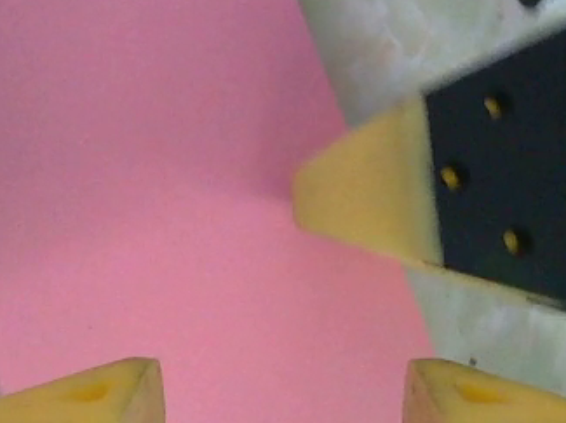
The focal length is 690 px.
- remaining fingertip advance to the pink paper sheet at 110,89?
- approximately 86 millimetres
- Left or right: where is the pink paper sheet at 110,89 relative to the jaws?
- left
